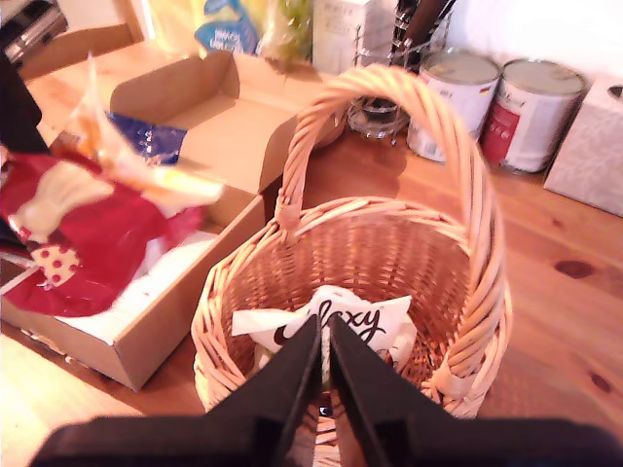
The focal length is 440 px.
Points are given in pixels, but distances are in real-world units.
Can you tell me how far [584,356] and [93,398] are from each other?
16.48 inches

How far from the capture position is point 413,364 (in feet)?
1.202

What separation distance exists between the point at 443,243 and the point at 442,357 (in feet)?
0.312

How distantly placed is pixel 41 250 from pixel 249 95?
493 millimetres

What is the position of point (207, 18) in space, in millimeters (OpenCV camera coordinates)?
(-172, -339, 690)

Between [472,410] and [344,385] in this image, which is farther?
[472,410]

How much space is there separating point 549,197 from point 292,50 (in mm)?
413

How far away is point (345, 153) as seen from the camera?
62.5 centimetres

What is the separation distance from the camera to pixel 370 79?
217mm

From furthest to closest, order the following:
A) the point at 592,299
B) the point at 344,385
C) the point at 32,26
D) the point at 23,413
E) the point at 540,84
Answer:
1. the point at 540,84
2. the point at 592,299
3. the point at 23,413
4. the point at 32,26
5. the point at 344,385

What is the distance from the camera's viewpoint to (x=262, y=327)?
0.887 feet

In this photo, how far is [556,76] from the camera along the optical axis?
1.771ft

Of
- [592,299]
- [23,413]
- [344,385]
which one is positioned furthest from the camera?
[592,299]

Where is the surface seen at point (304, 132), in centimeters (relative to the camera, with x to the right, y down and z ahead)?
(-0.8, -6.3, 26.8)

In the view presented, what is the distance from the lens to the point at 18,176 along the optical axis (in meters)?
0.183

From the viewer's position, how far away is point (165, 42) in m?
0.789

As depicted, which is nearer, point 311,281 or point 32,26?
point 32,26

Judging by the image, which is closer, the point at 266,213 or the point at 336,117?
the point at 266,213

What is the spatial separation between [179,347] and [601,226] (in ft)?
1.588

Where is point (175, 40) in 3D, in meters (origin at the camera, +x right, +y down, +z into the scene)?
(-0.246, -0.338, 0.764)

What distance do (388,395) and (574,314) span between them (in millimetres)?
413

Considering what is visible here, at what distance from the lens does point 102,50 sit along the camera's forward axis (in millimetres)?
847

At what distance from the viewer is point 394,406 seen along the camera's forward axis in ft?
0.267
